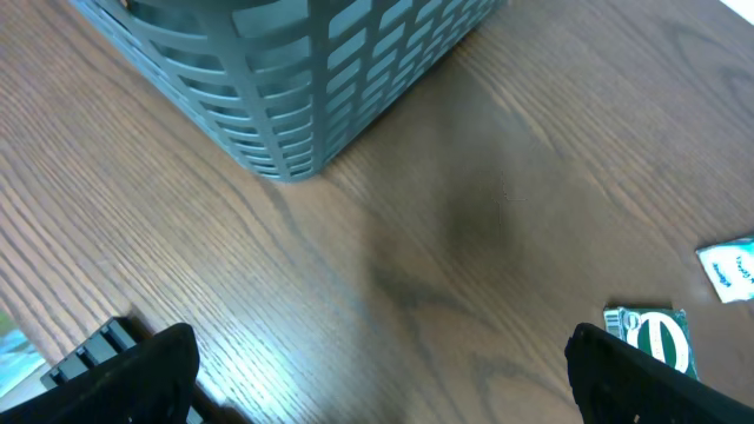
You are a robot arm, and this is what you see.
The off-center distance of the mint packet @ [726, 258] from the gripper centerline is three hundred twenty-seven millimetres right.
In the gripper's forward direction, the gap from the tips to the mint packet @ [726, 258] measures two hundred thirty-two millimetres.
